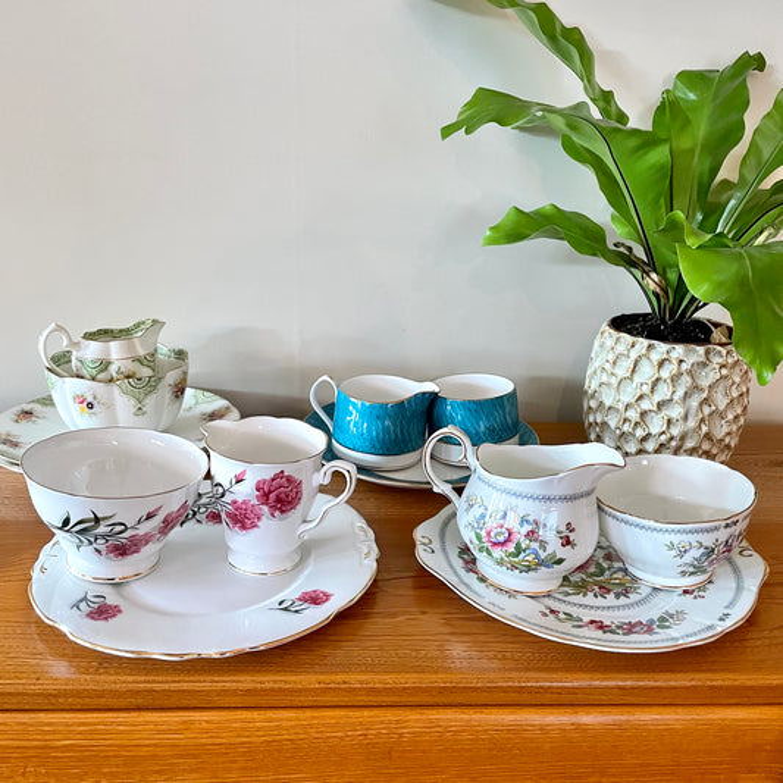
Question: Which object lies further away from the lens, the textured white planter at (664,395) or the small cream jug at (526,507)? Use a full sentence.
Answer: Of the textured white planter at (664,395) and the small cream jug at (526,507), the more distant from the viewpoint is the textured white planter.

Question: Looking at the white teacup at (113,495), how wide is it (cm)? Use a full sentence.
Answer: A grasp on the white teacup at (113,495) requires a jaw opening of about 10.7 cm.

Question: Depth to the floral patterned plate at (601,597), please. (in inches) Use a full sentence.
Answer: The z-distance from the camera to the floral patterned plate at (601,597) is 31.2 in.

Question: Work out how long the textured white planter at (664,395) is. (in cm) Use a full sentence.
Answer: A ruler laid along the textured white planter at (664,395) would read about 12.3 cm.

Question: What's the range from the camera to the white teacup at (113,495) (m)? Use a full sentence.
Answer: The camera is separated from the white teacup at (113,495) by 0.819 m.

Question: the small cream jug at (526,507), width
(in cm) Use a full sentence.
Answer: The small cream jug at (526,507) has a width of 9.6 cm.

